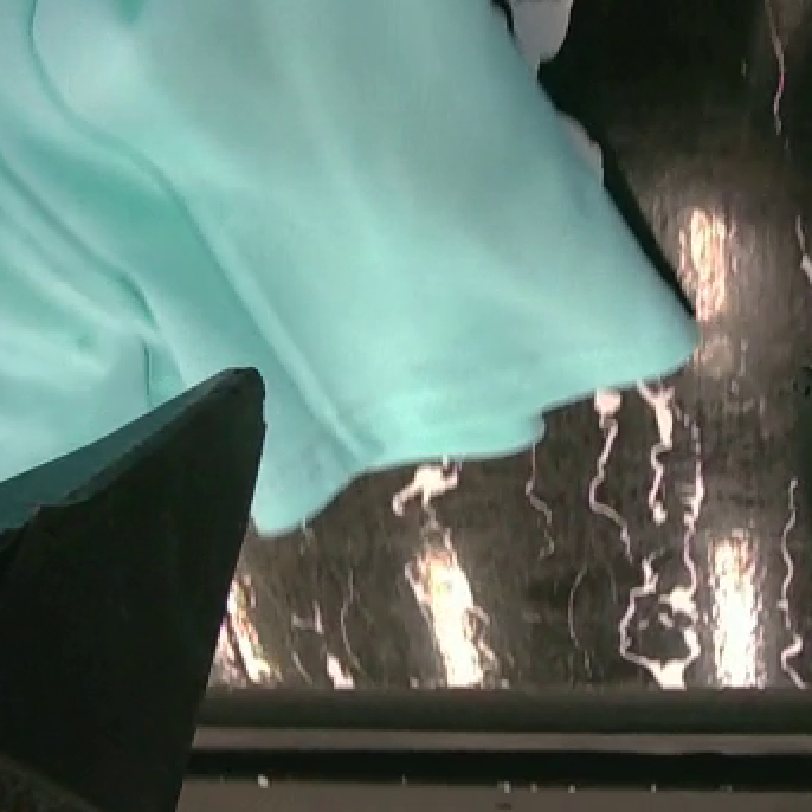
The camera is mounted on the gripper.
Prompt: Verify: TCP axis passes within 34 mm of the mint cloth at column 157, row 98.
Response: No

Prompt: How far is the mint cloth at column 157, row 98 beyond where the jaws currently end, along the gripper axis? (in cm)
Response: About 7.5 cm

